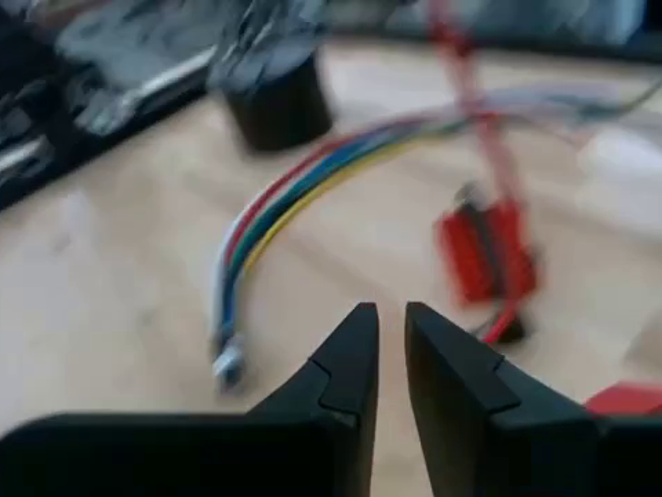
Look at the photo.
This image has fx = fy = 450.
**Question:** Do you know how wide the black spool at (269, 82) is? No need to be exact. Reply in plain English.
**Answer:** 86 mm

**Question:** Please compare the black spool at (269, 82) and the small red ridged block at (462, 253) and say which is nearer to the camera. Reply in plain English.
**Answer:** The small red ridged block is nearer the lens.

